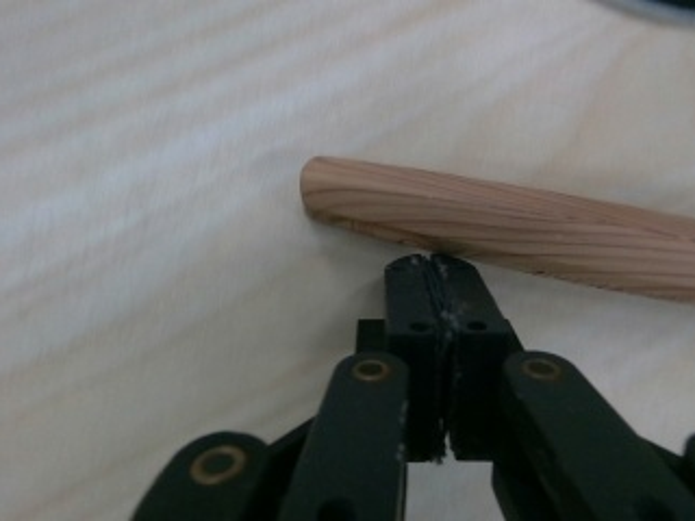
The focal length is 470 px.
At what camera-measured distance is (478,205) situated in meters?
0.101

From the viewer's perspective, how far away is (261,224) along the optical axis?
0.351ft

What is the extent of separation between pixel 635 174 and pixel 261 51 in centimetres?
9.8

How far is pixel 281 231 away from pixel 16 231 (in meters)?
0.053

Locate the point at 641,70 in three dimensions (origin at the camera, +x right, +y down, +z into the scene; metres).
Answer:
(0.078, -0.051, 0.118)

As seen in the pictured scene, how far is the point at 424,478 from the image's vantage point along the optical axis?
112 mm

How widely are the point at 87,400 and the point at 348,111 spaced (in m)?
0.084

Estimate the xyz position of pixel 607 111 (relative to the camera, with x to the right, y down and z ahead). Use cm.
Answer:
(6.8, -3.9, 11.7)

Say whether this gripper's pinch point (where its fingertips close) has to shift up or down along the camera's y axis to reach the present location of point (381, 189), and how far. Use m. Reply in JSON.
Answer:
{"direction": "up", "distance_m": 0.023}

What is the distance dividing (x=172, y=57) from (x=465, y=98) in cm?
6.7

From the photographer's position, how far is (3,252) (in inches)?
3.98

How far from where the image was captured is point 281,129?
108 mm

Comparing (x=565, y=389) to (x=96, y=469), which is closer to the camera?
(x=565, y=389)

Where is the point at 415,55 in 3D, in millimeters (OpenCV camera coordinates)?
(16, -49, 111)

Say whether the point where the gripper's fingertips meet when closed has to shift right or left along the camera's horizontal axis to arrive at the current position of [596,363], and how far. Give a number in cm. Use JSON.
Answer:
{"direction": "right", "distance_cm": 4.5}

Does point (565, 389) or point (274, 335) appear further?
point (274, 335)

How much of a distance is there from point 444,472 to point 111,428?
74mm

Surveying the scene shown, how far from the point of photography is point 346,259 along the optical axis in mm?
109

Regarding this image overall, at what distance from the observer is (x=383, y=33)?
110 millimetres

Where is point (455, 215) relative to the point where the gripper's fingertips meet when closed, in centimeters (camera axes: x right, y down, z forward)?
(0.2, -1.7, -1.7)

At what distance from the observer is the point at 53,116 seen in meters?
0.102

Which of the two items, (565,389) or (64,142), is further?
(64,142)

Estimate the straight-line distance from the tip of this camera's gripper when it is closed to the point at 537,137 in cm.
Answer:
4.8

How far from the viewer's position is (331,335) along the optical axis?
109 mm

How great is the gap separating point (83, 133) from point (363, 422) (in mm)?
86
